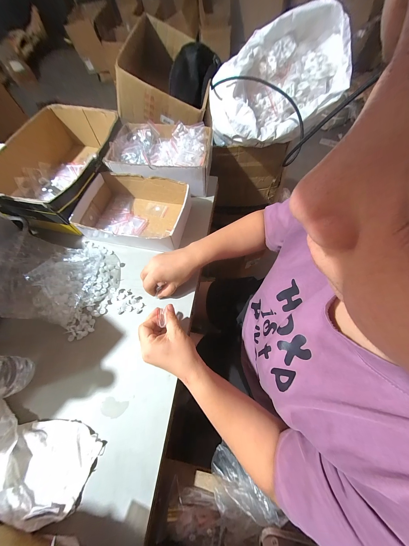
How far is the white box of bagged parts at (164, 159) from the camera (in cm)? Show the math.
Opposite edges: (113, 140), (210, 168)
Real size ≈ 28.0 cm
Size in the image = √((210 - 113)² + (168 - 140)²) = 101 px
Focal length ≈ 180 px
Distance = focal length × real size / size in the image = 180 × 28.0 / 101 = 49.9 cm
